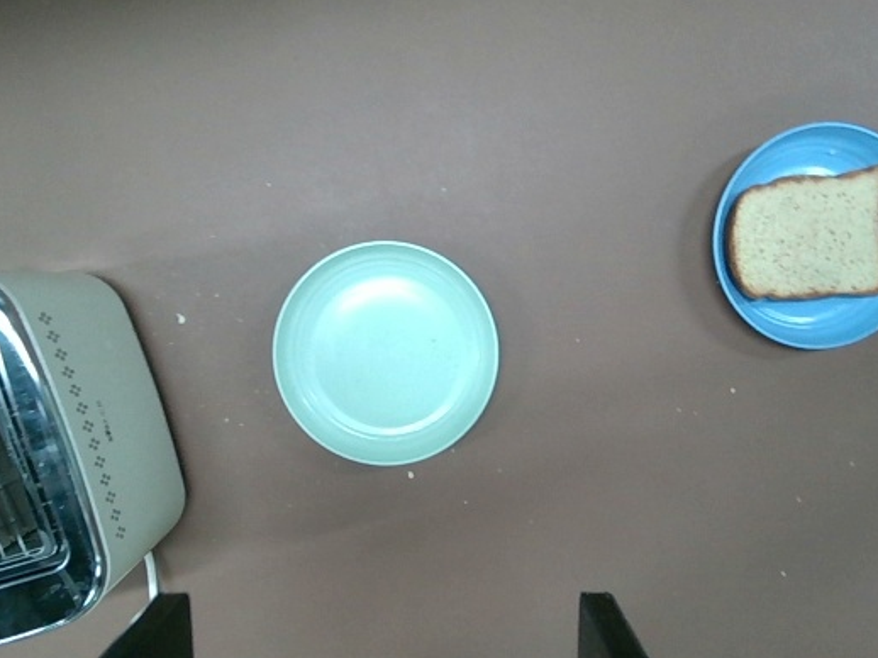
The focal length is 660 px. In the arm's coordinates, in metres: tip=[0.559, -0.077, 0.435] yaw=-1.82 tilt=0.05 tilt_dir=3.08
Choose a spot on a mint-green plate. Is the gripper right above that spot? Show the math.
Mint-green plate: at (385, 351)
Going straight down, the gripper lands at: (413, 360)
Gap right in the image ≈ -0.025 m
Gap up in the image ≈ 0.008 m
Image right, in the arm's axes = (cos(yaw), sin(yaw)) = (cos(-1.82), sin(-1.82)) = (-0.247, -0.969)
Image up, in the arm's axes = (-sin(yaw), cos(yaw)) = (0.969, -0.247)
Move = gap right × image right + gap up × image up = -0.025 × (-0.247, -0.969) + 0.008 × (0.969, -0.247) = (0.014, 0.022) m
New position = tip + move = (0.559, -0.077) + (0.014, 0.022) = (0.573, -0.055) m
Distance to move = √(0.014² + 0.022²) = 0.026 m
Lined up (within 0.02 m)? 0.026 ≥ 0.02, so no
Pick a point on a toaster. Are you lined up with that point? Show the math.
Toaster: at (119, 436)
Going straight down, the gripper lands at: (413, 360)
Gap right in the image ≈ -0.223 m
Gap up in the image ≈ -0.040 m
Image right, in the arm's axes = (cos(yaw), sin(yaw)) = (cos(-1.82), sin(-1.82)) = (-0.247, -0.969)
Image up, in the arm's axes = (-sin(yaw), cos(yaw)) = (0.969, -0.247)
Move = gap right × image right + gap up × image up = -0.223 × (-0.247, -0.969) + (-0.040) × (0.969, -0.247) = (0.016, 0.226) m
New position = tip + move = (0.559, -0.077) + (0.016, 0.226) = (0.575, 0.149) m
Distance to move = √(0.016² + 0.226²) = 0.227 m
Lined up (within 0.02 m)? 0.227 ≥ 0.02, so no
